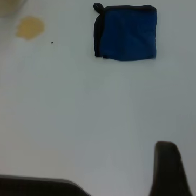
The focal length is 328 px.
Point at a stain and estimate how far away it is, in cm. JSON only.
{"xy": [30, 28], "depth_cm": 60.7}
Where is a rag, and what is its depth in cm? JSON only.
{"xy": [127, 32], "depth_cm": 57.8}
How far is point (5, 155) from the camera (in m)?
0.49
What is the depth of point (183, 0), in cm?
62.5
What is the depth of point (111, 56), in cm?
56.0
